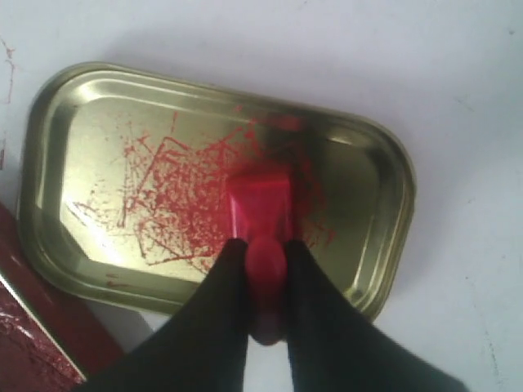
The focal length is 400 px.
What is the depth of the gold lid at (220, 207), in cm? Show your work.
Physical span: about 14.2 cm
Endpoints: (23, 166), (403, 245)
Span in the image = sqrt((403 - 23)^2 + (245 - 166)^2) = 388 px
Depth = focal length * physical span / span in the image = 400 * 14.2 / 388 = 14.6 cm
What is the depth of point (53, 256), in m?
0.155
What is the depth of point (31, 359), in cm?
16.2
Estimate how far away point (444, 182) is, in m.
0.145
